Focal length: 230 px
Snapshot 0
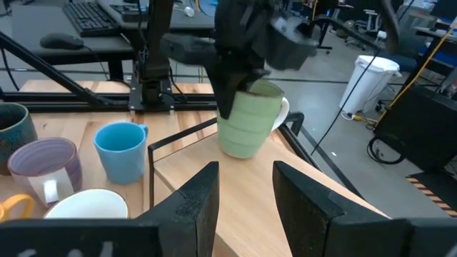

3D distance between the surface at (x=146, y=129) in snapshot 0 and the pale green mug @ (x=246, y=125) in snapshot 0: 10.7 inches.
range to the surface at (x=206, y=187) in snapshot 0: 3.0 inches.
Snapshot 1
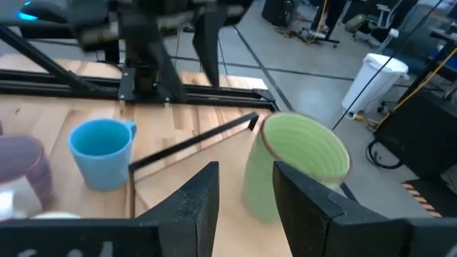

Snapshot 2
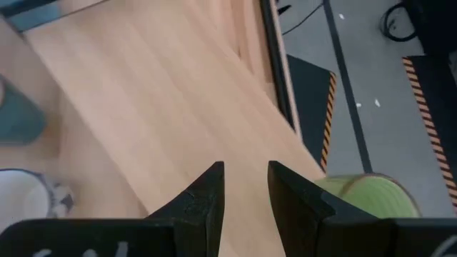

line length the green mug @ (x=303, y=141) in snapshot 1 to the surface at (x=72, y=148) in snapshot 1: 12.5 inches.
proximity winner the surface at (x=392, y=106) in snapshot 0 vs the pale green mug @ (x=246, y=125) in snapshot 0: The pale green mug @ (x=246, y=125) in snapshot 0.
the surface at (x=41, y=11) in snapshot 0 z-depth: 41.4 inches.
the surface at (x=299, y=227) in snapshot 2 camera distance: 2.8 inches.
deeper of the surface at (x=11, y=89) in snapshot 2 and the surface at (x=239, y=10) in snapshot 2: The surface at (x=239, y=10) in snapshot 2.
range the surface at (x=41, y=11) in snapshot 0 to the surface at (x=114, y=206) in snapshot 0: 47.6 inches.
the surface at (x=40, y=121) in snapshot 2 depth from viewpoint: 13.6 inches.
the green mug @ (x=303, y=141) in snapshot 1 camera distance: 10.0 inches.
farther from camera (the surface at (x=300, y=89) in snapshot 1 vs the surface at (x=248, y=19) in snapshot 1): The surface at (x=248, y=19) in snapshot 1.
